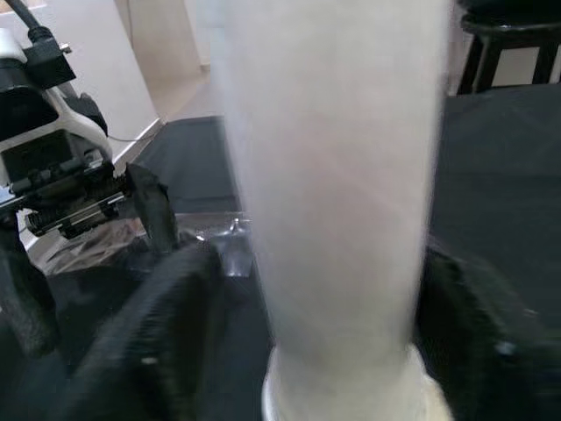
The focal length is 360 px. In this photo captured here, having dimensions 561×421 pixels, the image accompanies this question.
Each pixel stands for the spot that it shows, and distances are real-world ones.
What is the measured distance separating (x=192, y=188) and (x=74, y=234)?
145 mm

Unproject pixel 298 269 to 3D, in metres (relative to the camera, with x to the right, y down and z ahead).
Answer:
(0.003, 0.012, 0.069)

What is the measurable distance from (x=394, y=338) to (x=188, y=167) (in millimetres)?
343

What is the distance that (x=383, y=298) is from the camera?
0.07 meters

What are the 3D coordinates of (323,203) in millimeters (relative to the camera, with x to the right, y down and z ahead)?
(7, -1, 61)

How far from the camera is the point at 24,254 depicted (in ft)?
0.65

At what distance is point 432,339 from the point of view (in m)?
0.07

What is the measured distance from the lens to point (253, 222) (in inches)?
2.80

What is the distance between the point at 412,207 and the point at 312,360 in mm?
42

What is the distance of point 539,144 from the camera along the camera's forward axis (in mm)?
354

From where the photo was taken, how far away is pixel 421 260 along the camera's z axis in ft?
0.24

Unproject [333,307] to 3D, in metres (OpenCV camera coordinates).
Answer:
(0.011, 0.020, 0.072)

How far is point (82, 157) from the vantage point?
20.6cm

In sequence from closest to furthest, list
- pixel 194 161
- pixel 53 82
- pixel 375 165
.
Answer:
pixel 375 165 < pixel 53 82 < pixel 194 161

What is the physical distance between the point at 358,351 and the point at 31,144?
0.20m

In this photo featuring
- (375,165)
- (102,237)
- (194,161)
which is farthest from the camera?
(194,161)

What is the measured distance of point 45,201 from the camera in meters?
0.20

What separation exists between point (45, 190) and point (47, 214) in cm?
2.0

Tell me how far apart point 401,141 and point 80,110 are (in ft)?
0.73

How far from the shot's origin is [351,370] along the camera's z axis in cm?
8.0

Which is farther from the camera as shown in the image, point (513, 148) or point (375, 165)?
point (513, 148)

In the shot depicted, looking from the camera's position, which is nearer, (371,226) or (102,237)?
(371,226)

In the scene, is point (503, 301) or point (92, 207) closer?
point (503, 301)
